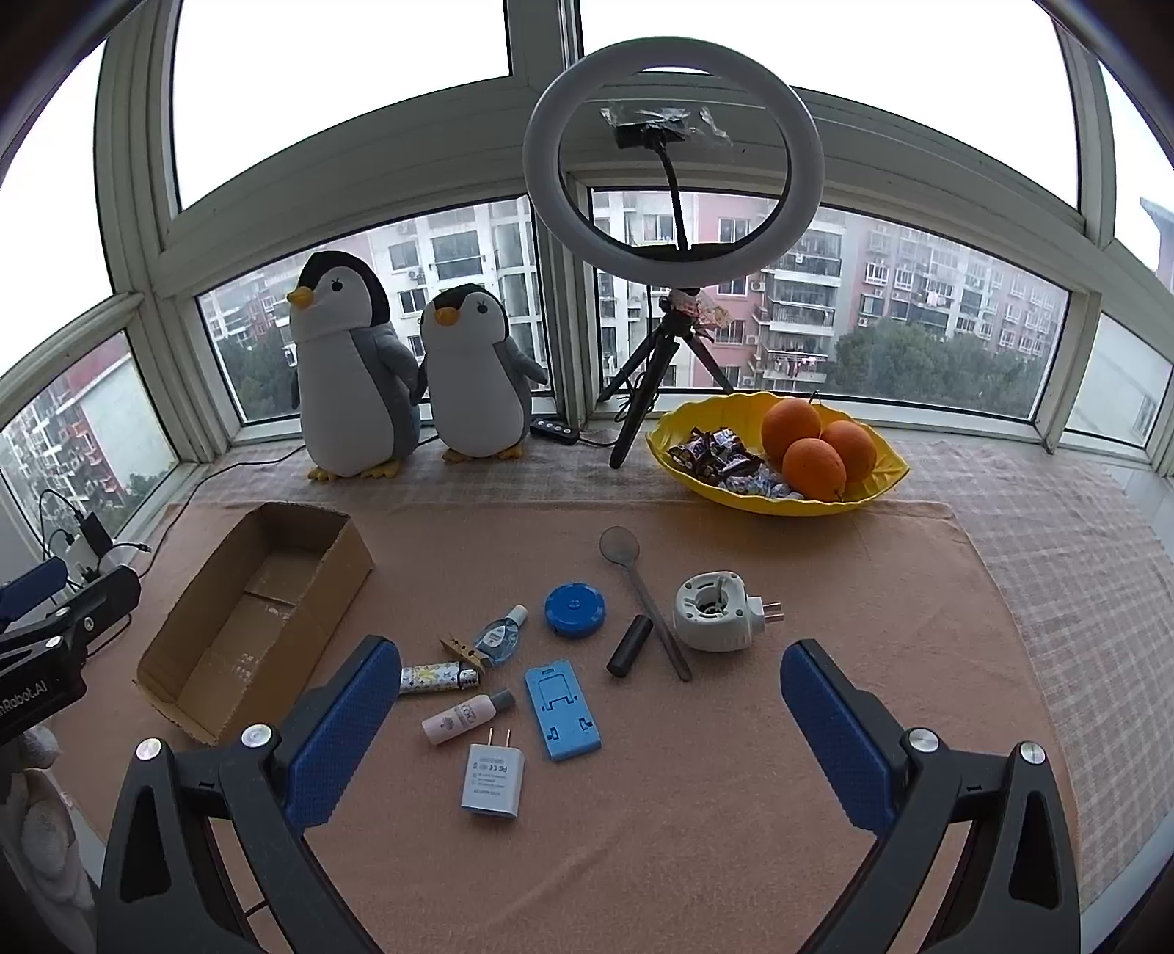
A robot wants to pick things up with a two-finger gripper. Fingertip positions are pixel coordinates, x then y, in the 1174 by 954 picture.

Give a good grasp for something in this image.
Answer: [[458, 779], [538, 787]]

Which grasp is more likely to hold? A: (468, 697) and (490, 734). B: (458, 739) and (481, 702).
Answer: A

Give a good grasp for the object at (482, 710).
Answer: [[426, 747], [513, 686]]

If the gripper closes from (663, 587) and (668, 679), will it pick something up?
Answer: No

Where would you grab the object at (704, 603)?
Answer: [[679, 652], [754, 594]]

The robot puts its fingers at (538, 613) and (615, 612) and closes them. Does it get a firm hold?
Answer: Yes

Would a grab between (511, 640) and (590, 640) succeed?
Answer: No

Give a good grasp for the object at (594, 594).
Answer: [[534, 618], [616, 606]]

